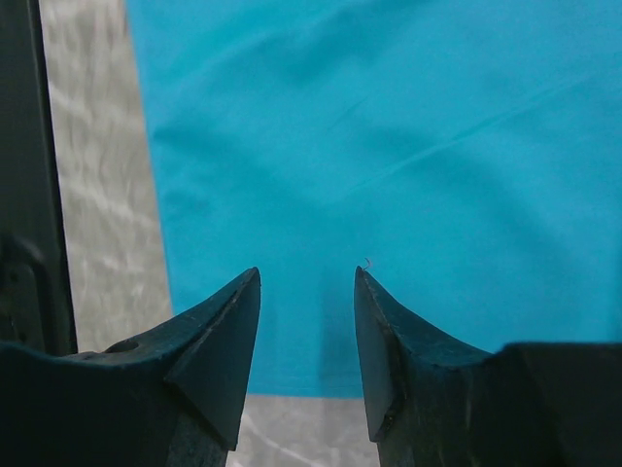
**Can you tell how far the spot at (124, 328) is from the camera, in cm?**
24.3 centimeters

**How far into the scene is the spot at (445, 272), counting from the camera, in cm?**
20.2 centimeters

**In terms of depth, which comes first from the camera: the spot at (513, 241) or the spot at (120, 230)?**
the spot at (513, 241)

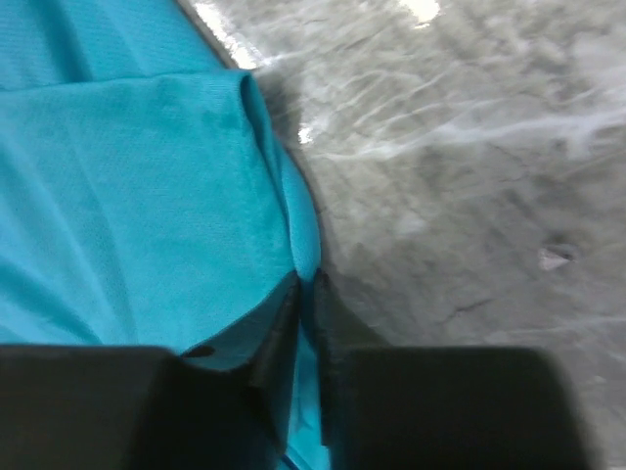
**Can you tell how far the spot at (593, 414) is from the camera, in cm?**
14.1 centimeters

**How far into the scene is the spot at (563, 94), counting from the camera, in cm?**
10.5 centimeters

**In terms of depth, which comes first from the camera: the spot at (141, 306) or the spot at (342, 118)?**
the spot at (342, 118)

